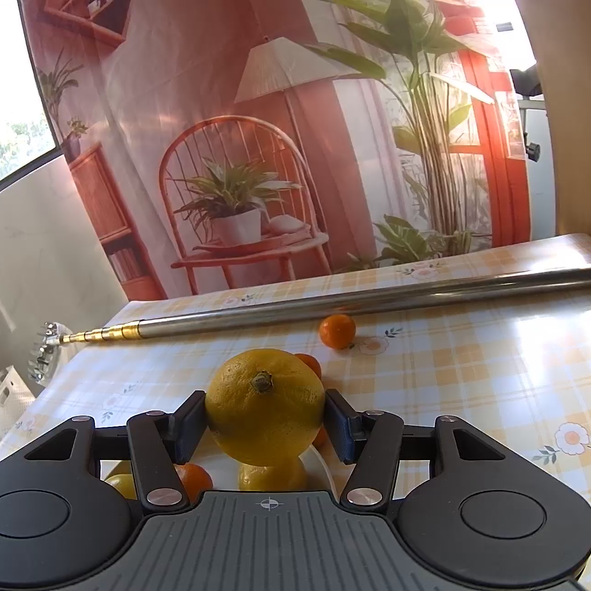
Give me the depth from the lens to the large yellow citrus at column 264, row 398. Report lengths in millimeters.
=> about 116 millimeters
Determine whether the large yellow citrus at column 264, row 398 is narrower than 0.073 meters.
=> yes
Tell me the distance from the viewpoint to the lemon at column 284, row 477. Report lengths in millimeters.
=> about 193 millimeters
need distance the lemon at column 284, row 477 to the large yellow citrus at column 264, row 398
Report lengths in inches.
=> about 4.1 inches
